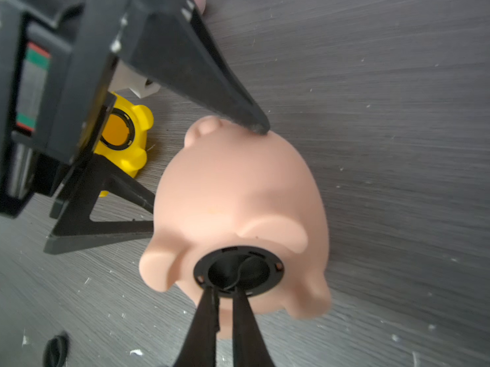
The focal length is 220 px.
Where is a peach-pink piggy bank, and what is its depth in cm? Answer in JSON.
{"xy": [239, 196], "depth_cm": 9.1}
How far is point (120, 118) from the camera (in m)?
0.25
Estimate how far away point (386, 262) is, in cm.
15.4
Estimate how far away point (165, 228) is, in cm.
10.0
